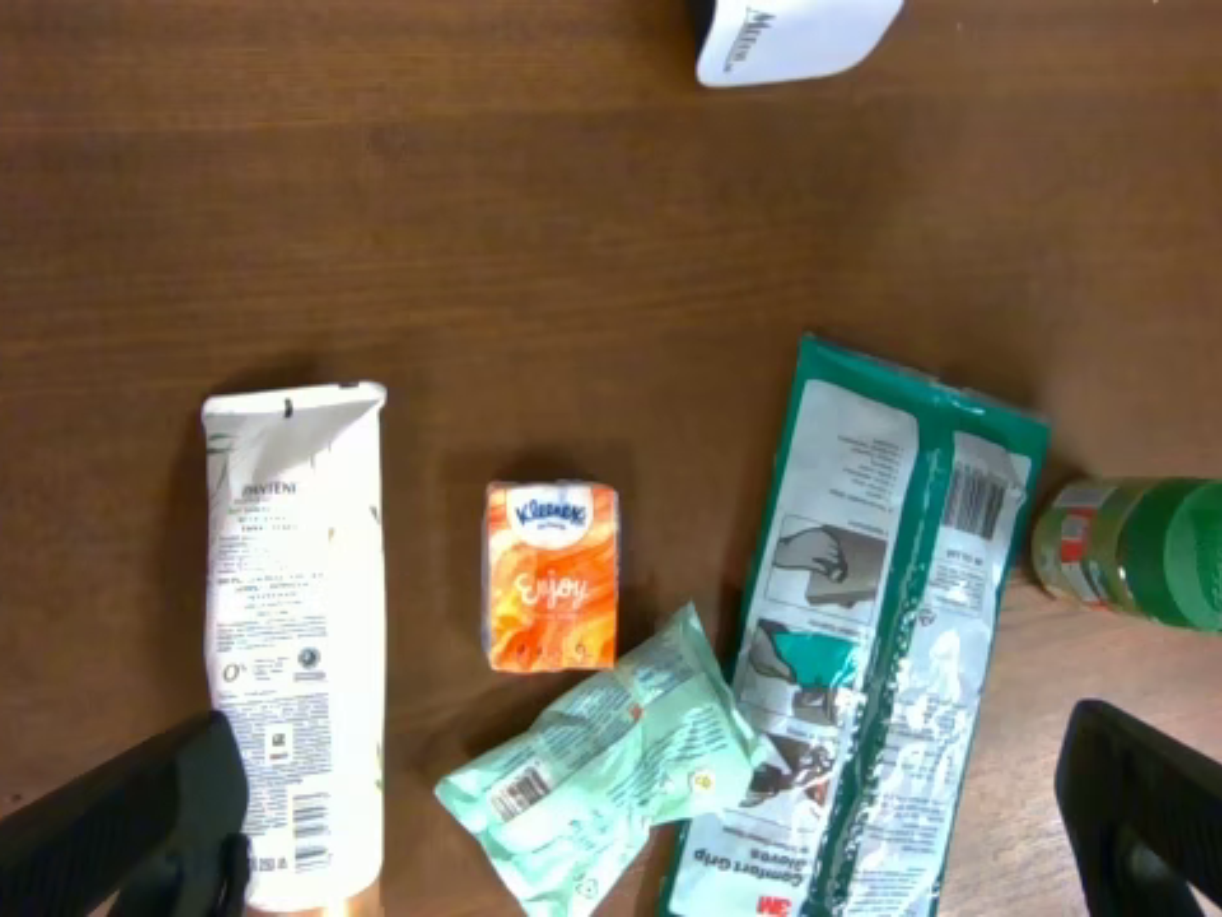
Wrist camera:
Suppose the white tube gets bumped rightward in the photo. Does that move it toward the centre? yes
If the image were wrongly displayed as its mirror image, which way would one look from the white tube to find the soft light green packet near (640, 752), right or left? left
